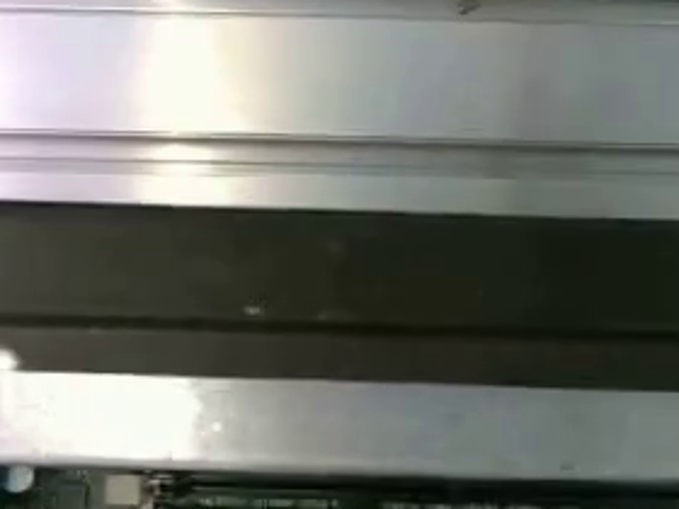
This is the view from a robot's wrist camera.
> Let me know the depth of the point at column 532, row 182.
246 mm.
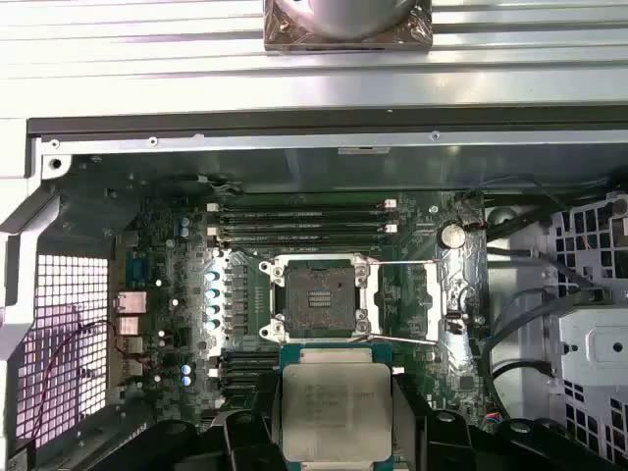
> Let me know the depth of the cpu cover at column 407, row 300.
329 mm.
